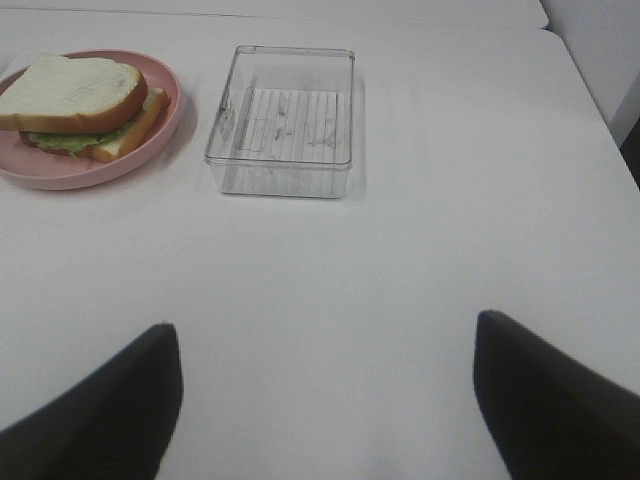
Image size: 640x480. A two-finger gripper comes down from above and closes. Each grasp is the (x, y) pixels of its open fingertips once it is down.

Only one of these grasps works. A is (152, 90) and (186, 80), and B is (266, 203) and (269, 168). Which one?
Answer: B

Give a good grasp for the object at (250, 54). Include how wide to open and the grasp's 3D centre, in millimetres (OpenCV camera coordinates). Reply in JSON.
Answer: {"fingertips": [[209, 124], [243, 127]], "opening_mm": 35, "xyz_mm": [-96, -98, 513]}

